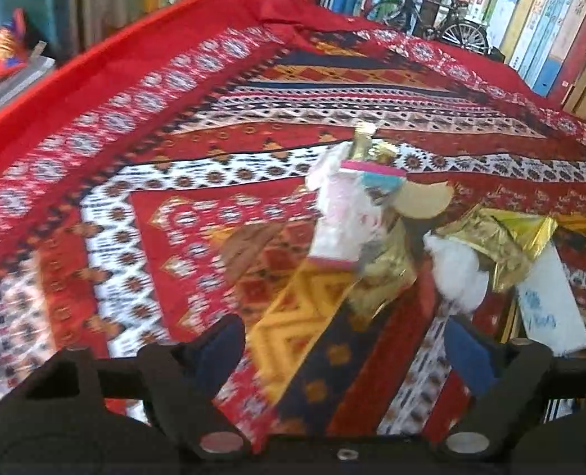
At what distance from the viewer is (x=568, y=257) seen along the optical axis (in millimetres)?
309

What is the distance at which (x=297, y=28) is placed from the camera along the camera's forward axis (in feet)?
1.561

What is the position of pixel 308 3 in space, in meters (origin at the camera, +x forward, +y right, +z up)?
(0.475, 0.012, 0.296)

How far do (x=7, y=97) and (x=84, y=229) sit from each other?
16.5cm

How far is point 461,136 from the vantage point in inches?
15.49

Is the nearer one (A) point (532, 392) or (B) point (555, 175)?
(A) point (532, 392)

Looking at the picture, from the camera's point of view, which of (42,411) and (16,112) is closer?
(42,411)

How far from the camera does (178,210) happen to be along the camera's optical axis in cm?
30.3

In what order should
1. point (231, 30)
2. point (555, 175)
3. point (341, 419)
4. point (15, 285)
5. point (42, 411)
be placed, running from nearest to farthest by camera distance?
point (42, 411) < point (341, 419) < point (15, 285) < point (555, 175) < point (231, 30)

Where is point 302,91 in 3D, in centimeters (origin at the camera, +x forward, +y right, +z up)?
(41.0, 0.8, 14.8)

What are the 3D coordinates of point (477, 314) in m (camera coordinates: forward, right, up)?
(0.268, 0.126, -0.055)

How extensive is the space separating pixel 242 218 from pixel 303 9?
1.052ft

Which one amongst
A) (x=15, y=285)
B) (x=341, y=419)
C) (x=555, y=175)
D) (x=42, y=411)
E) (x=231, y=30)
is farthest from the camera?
(x=231, y=30)

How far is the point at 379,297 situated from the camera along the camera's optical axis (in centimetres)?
25.7

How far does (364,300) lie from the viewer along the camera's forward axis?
25.4 centimetres

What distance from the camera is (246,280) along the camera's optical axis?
0.276 meters

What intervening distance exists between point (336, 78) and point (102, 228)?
0.292 metres

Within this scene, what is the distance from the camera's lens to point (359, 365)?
24.4 centimetres

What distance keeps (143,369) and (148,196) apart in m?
0.240

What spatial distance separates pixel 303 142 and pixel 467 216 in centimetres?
14.9

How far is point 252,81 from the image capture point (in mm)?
409

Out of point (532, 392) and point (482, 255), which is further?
point (482, 255)

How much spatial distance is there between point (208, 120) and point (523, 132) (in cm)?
34.4
